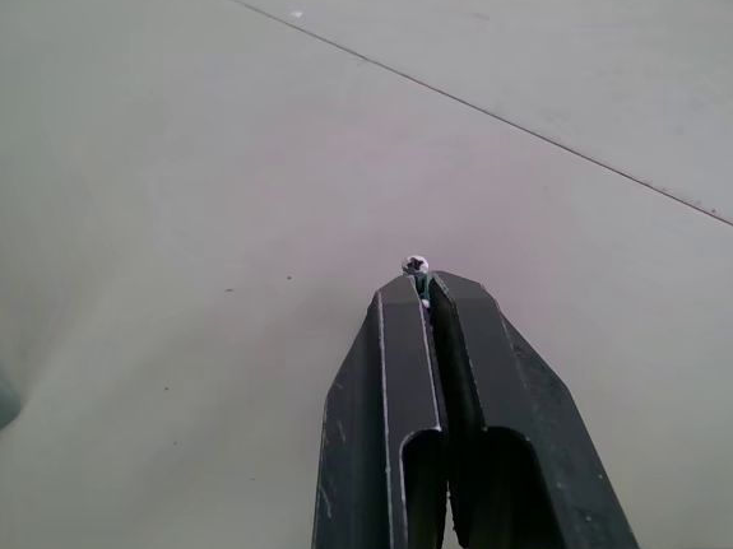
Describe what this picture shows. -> A black two-fingered gripper holds a small screw at its tips above a plain, pale surface with a thin dark line across it.
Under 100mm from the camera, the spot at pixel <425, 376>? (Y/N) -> Y
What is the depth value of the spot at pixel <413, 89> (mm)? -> 194
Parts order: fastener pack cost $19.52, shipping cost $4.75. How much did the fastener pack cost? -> $19.52
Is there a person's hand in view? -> No, there is no hand in view.
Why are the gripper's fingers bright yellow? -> They're black, not yellow.
